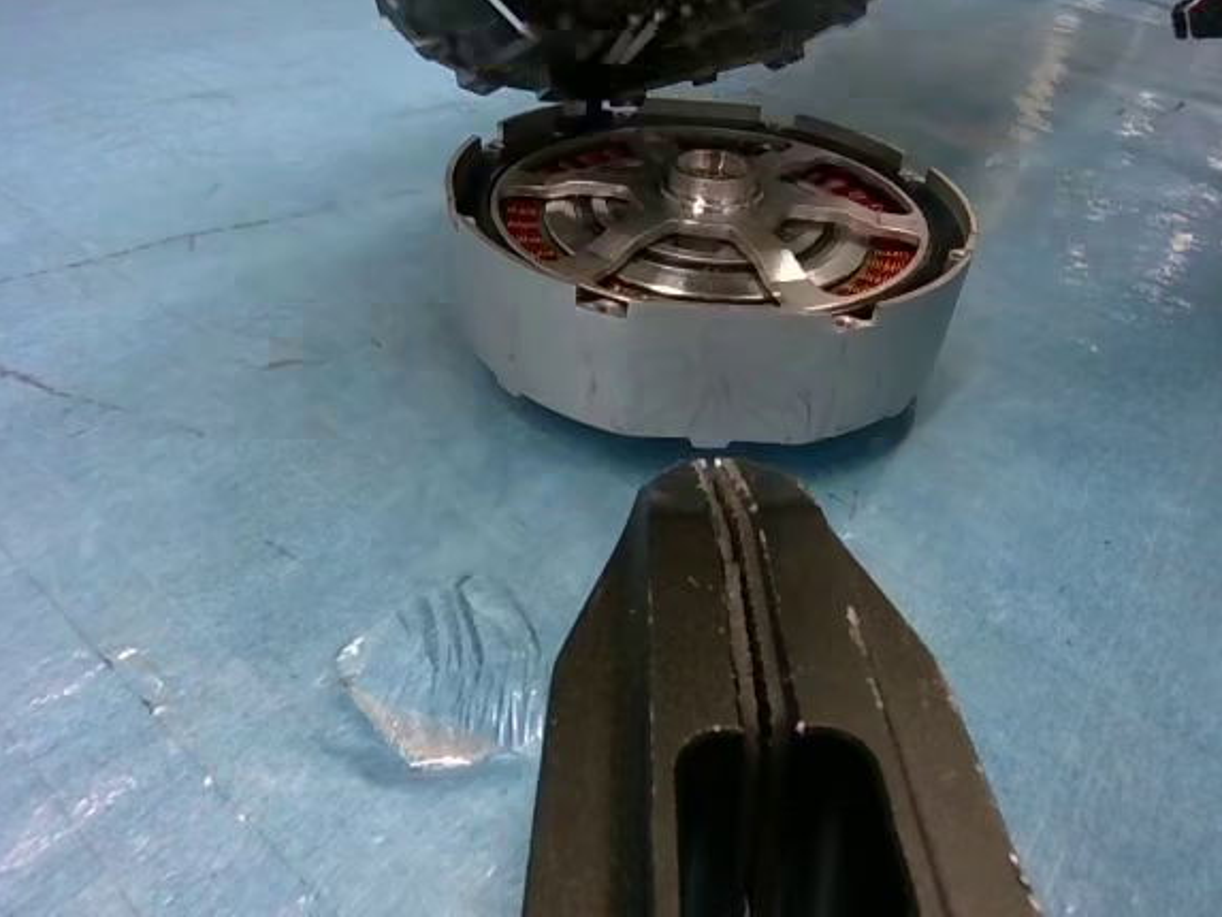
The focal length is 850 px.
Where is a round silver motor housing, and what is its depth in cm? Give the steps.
Location: (779, 372)
Endpoints: (454, 233), (951, 313)
Size in pixels = sqrt((951 - 454)^2 + (313 - 233)^2) = 503 px
Physical size: about 7.9 cm
Depth = focal length * physical size / size in pixels = 850 * 7.9 / 503 = 13.3 cm
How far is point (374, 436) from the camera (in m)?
0.138
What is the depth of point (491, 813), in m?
0.091
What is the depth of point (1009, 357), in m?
0.173
